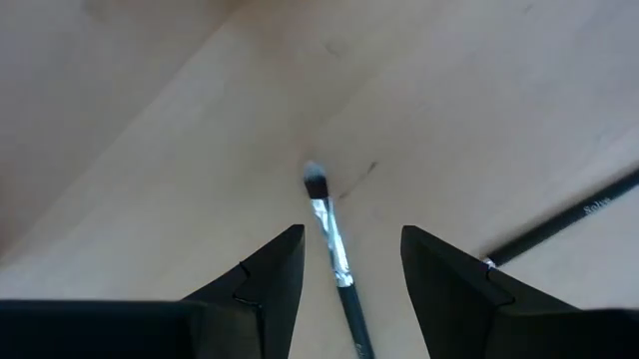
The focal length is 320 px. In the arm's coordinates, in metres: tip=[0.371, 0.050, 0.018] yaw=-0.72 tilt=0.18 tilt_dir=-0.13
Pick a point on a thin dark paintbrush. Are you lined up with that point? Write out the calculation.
Thin dark paintbrush: at (331, 244)
Spot straight below the gripper: (339, 215)
Offset right in the picture ≈ -0.003 m
Offset up in the picture ≈ -0.013 m
Picture right, in the arm's axes = (cos(yaw), sin(yaw)) = (cos(-0.72), sin(-0.72)) = (0.752, -0.659)
Picture up, in the arm's axes = (-sin(yaw), cos(yaw)) = (0.659, 0.752)
Move = offset right × picture right + offset up × picture up = -0.003 × (0.752, -0.659) + (-0.013) × (0.659, 0.752) = (-0.011, -0.008) m
New position = tip + move = (0.371, 0.050) + (-0.011, -0.008) = (0.360, 0.042) m
Length of the move = √((-0.011)² + (-0.008)²) = 0.014 m
Lined up (within 0.02 m)? 0.014 < 0.02, so yes
